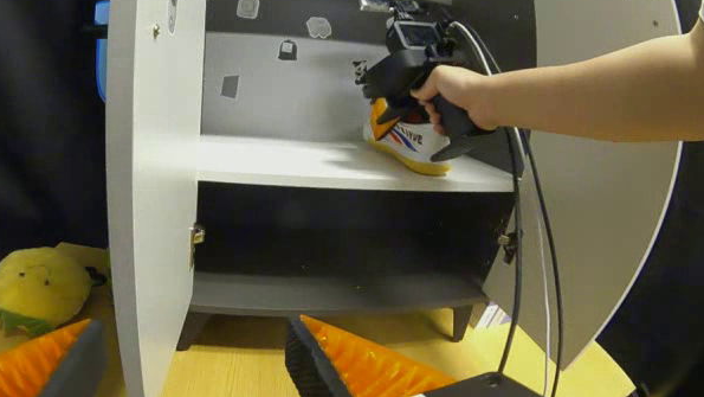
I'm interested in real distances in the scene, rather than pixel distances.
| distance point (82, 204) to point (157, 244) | 0.710 metres |
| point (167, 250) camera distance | 0.264 metres |
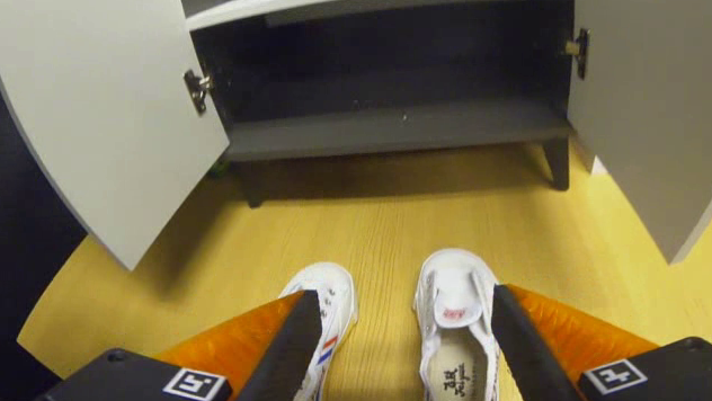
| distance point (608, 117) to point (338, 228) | 0.365 metres |
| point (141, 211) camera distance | 0.311 metres |
